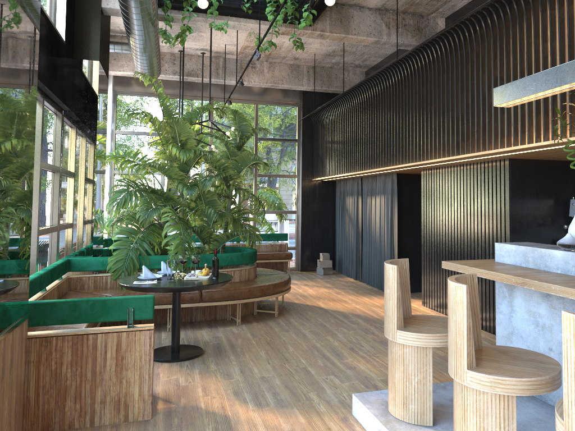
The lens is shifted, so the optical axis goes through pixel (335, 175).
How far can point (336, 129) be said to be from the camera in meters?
9.84

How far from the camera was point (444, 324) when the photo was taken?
329 cm

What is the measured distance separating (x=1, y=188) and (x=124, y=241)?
3.57 m

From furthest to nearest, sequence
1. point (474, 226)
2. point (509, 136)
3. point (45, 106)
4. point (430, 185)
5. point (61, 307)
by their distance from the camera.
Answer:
point (430, 185) → point (474, 226) → point (45, 106) → point (509, 136) → point (61, 307)

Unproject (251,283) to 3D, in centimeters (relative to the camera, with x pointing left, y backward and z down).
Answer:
(107, -642, 139)

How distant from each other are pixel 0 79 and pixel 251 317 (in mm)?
4654

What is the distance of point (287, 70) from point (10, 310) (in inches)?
323

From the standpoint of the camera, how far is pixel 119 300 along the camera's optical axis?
347 cm

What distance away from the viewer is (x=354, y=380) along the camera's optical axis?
4.26 metres

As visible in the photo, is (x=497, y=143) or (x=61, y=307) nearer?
(x=61, y=307)

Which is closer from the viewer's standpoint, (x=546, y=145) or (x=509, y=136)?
(x=546, y=145)

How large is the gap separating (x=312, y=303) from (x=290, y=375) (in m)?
3.18

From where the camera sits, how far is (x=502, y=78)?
497 centimetres

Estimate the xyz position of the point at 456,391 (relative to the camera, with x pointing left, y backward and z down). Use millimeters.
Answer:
(-616, -2525, 1094)

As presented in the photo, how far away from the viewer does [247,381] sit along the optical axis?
4221mm

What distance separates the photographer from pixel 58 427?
3286mm

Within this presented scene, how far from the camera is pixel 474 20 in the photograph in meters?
5.27

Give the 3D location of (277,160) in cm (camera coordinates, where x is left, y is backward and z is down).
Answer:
(131, -1122, -35)

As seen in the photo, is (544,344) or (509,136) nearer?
(544,344)

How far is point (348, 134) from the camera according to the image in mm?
9161

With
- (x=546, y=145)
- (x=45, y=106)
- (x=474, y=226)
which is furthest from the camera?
(x=474, y=226)

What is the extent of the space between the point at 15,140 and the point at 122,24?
19.8 feet

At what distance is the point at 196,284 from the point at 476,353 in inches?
112
